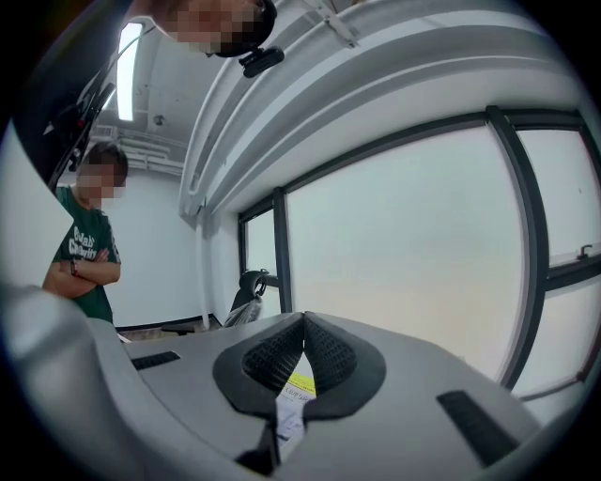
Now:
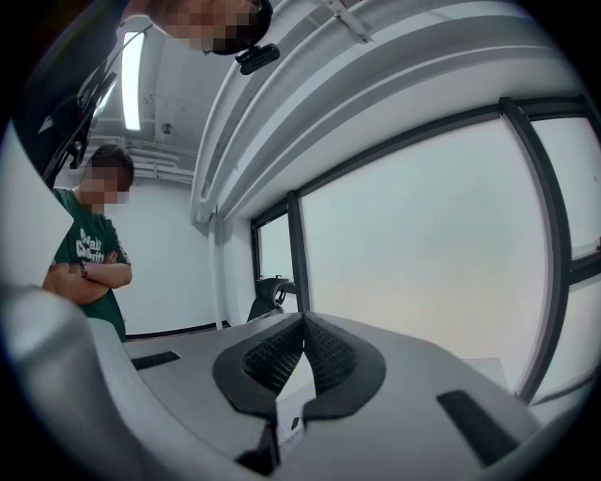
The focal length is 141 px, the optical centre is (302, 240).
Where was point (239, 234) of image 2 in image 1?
[227, 227]
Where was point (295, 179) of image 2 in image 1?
[281, 176]
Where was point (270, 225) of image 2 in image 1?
[257, 220]
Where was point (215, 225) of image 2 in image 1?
[203, 218]
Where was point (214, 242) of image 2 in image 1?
[202, 235]
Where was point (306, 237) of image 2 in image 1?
[290, 232]
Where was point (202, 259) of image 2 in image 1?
[189, 252]
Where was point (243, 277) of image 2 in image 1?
[229, 270]
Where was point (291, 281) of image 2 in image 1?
[273, 274]
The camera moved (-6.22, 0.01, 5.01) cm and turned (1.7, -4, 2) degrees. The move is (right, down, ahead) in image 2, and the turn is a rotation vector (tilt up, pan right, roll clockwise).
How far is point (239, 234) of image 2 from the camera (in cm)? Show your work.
In image 1: (227, 227)
Lens distortion: small
With the camera's turn undone = (227, 227) rotated by (-1.7, 4, -2) degrees = (239, 234)
Parallax in x = 239 - 239 = 0 px, too small to triangulate
Estimated depth: about 190.7 cm
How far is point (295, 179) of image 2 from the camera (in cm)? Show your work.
In image 1: (281, 176)
Lens distortion: small
With the camera's turn undone = (281, 176) rotated by (-1.7, 4, -2) degrees = (289, 182)
Parallax in x = 289 - 295 = -6 px, too small to triangulate
Estimated depth: about 115.4 cm
